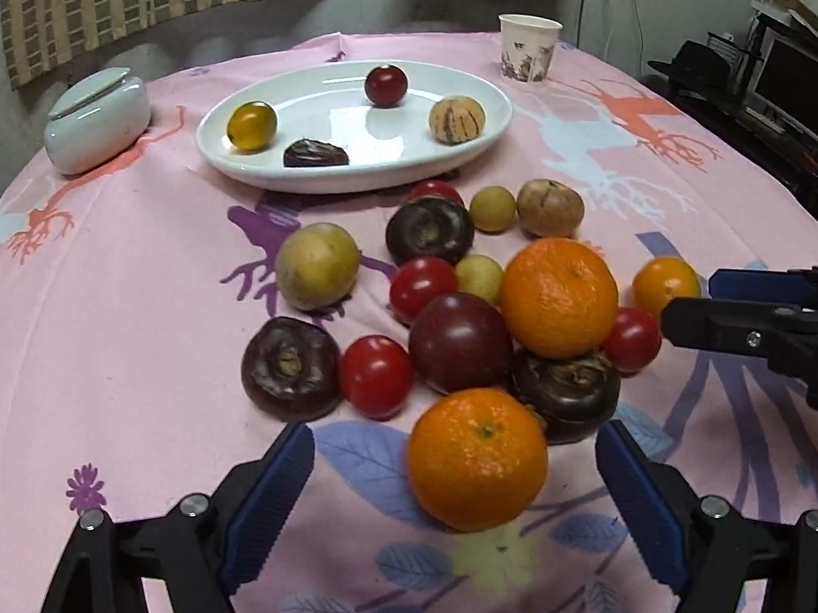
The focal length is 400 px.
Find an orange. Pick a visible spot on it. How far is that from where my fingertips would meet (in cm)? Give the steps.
Where the fingertips would meet: pixel (452, 418), depth ≈ 13.1 cm
Orange: pixel (477, 455), depth ≈ 10.9 cm
Ahead = object depth - fingertip depth = 10.9 - 13.1 = -2.2 cm
Right of the fingertips ≈ 0.7 cm
Down from the fingertips ≈ 0.5 cm
Total distance = √(ahead² + right² + down²) = √((-2.2)² + 0.7² + 0.5²) = 2.4 cm
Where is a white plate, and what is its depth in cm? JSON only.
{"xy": [320, 103], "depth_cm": 33.2}
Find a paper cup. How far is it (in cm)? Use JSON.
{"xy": [527, 38], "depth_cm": 35.8}
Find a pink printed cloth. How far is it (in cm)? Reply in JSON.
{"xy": [130, 319], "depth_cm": 16.6}
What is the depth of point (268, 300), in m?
0.18
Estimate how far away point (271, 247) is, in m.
0.20
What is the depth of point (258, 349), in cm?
14.3
